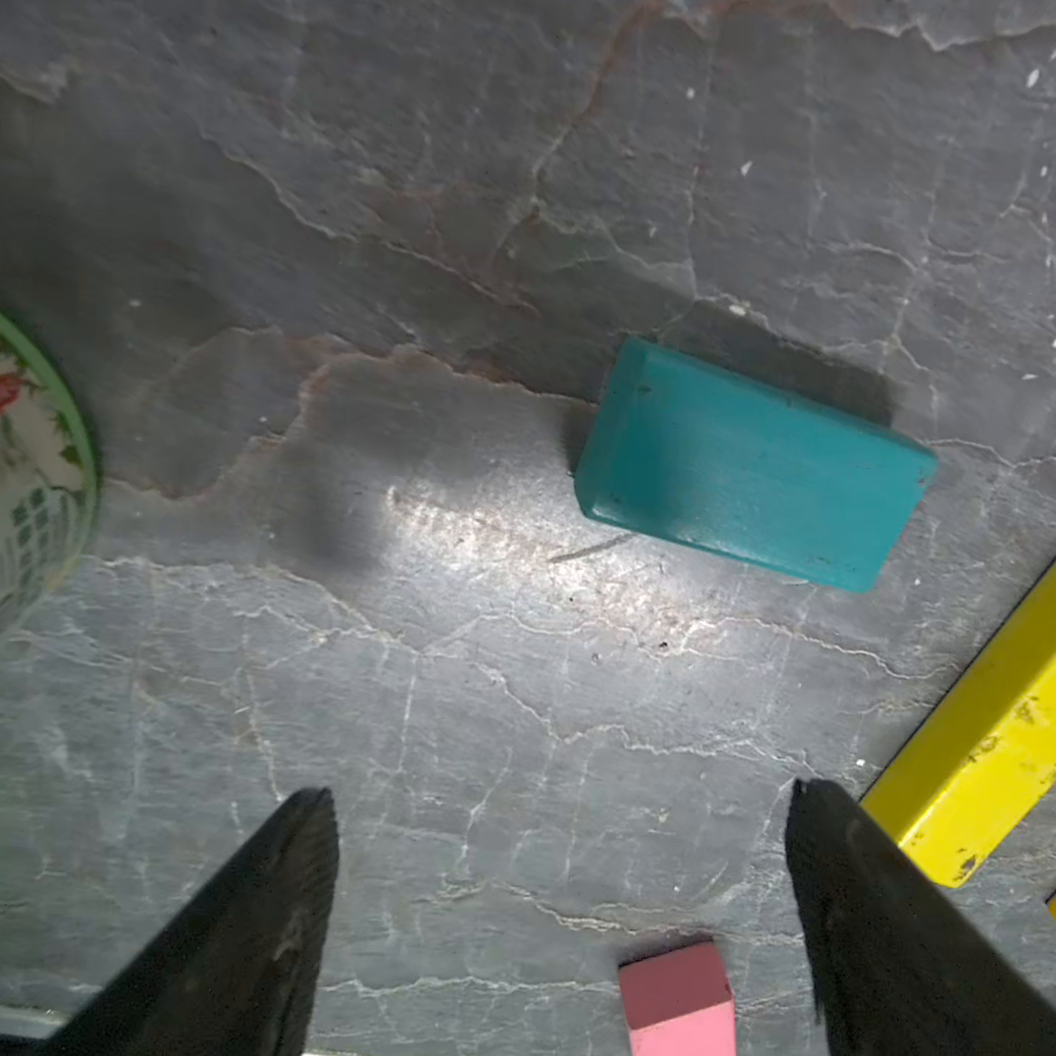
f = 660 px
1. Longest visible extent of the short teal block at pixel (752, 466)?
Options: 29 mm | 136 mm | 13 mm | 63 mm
63 mm
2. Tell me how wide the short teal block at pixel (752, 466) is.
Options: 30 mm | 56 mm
30 mm
